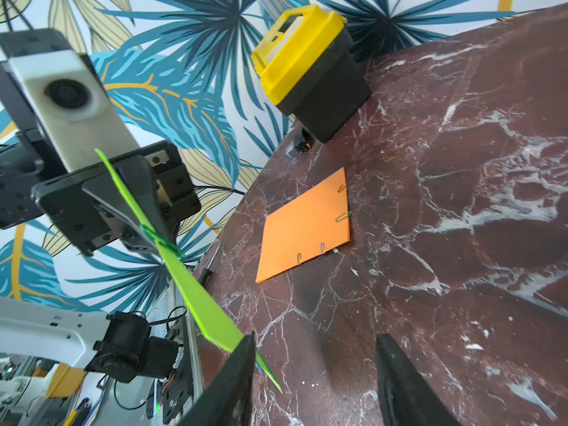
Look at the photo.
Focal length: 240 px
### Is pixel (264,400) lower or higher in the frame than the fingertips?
lower

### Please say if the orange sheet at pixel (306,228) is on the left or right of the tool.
left

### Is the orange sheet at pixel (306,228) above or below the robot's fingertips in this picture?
above

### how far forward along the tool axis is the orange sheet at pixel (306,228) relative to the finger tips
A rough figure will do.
approx. 30 cm

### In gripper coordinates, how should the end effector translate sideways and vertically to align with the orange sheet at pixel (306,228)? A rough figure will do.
left by 2 cm, down by 13 cm

